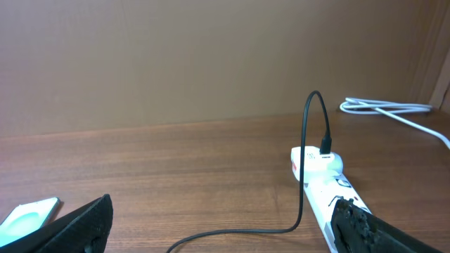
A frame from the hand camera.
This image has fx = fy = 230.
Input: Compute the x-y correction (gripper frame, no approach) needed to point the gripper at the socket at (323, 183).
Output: Right 5.8 in and down 5.6 in.
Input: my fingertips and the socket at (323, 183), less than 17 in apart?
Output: Yes.
